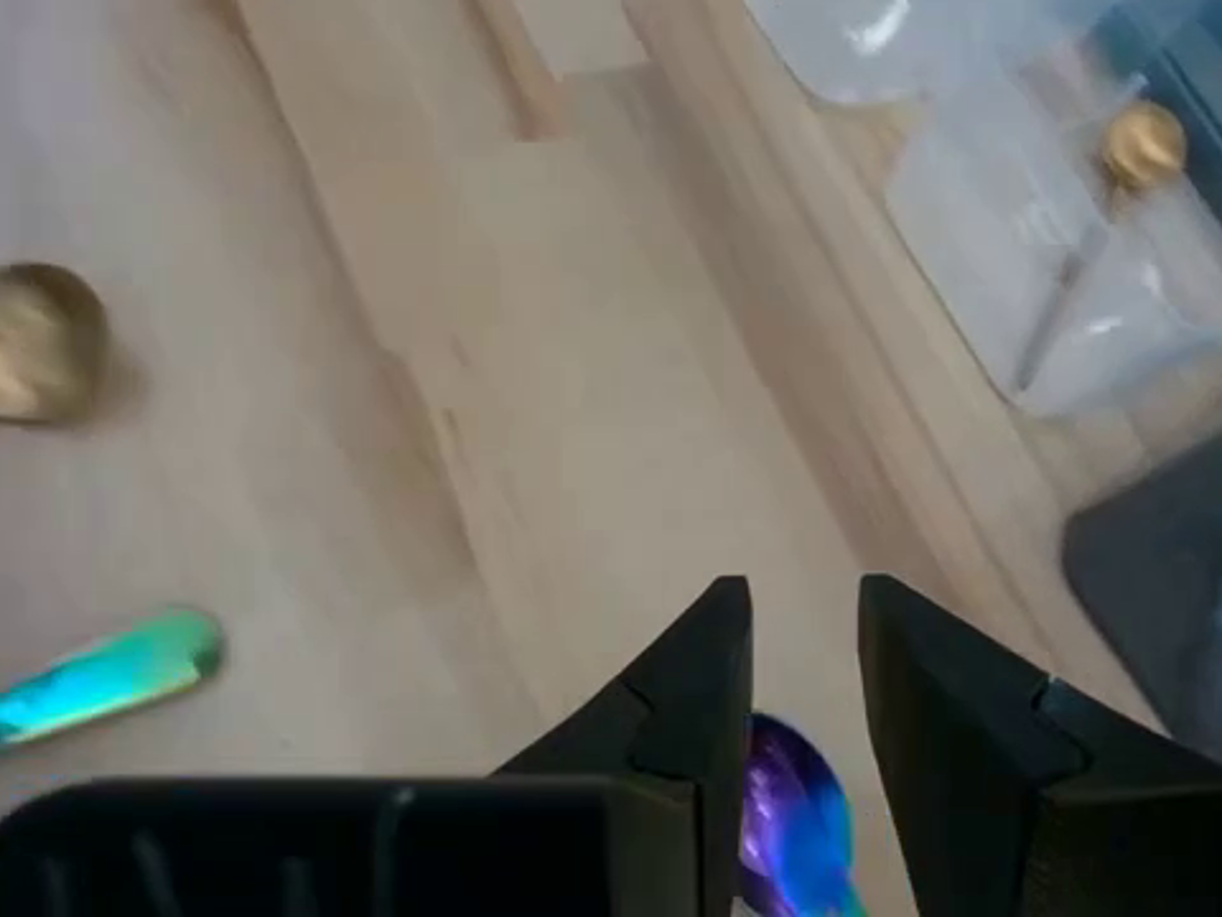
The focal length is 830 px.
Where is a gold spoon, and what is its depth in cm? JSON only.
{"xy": [26, 322], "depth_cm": 20.3}
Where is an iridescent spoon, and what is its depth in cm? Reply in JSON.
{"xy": [159, 658], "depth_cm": 19.3}
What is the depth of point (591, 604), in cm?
23.7
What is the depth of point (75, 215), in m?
0.231
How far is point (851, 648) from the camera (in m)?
0.258
